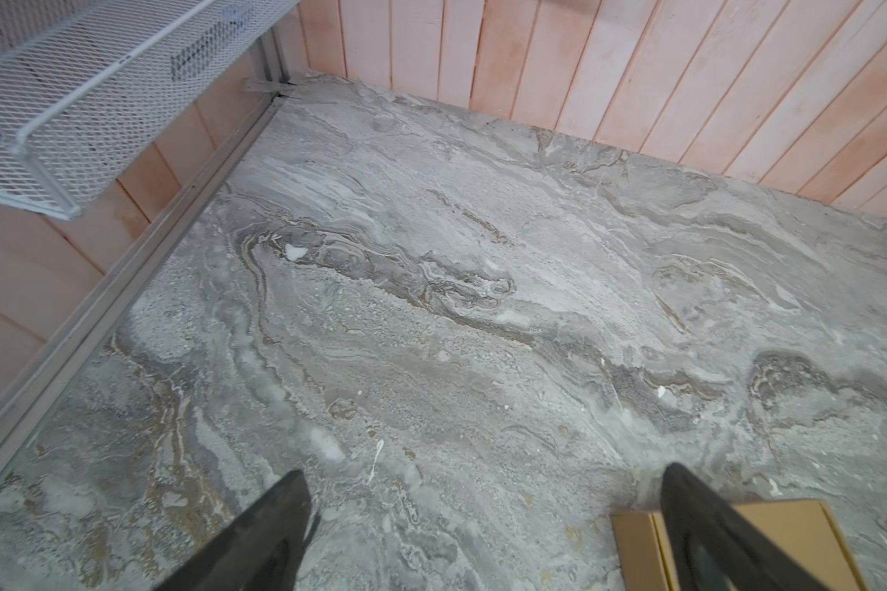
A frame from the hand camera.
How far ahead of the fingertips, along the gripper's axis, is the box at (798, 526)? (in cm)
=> 9.3
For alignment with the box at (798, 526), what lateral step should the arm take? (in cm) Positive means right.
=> +23.2
